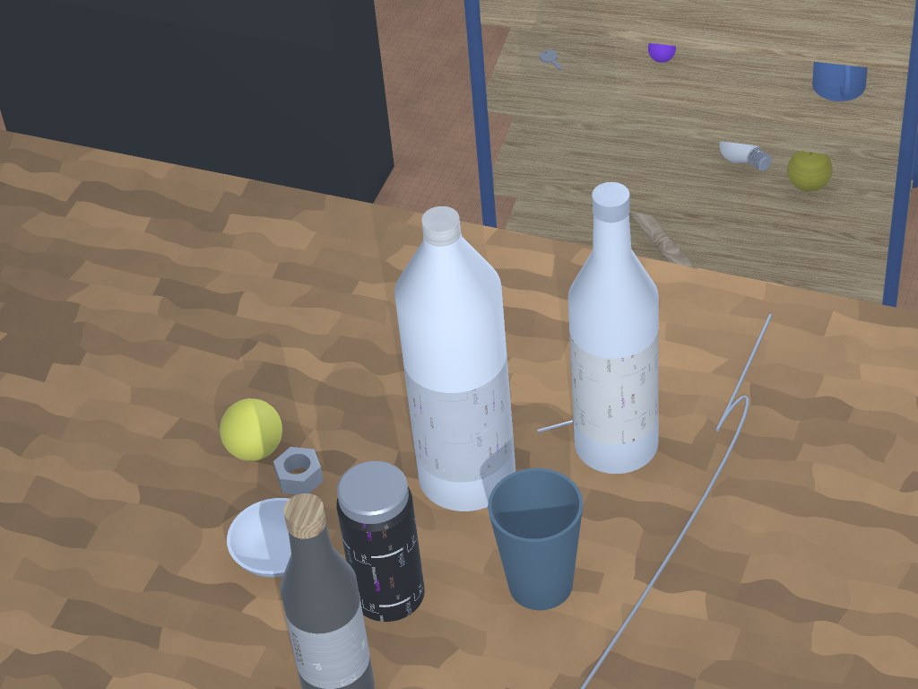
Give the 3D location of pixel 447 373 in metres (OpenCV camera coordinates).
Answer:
(-0.009, 0.024, 1.676)

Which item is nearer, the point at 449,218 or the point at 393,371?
the point at 449,218

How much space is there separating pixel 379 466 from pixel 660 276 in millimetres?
459

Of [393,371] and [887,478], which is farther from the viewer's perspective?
[393,371]

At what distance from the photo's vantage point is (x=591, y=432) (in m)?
1.794

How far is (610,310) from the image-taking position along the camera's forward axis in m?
1.682

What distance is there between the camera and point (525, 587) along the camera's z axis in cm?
169.8

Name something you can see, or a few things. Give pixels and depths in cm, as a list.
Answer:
- bottle [323,604]: 156.0 cm

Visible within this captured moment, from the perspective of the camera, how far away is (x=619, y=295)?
66.02 inches

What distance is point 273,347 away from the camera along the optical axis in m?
1.962

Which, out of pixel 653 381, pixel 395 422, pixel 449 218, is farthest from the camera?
pixel 395 422

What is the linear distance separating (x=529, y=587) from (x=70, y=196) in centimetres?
73.6

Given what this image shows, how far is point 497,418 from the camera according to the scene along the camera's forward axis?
1.738 metres

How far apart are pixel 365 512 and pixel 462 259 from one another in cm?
21.6

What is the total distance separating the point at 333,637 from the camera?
158.7cm

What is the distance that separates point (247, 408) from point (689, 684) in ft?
1.541

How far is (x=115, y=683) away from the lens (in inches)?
67.01

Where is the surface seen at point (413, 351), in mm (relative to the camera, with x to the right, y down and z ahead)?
(-37, 6, 1675)
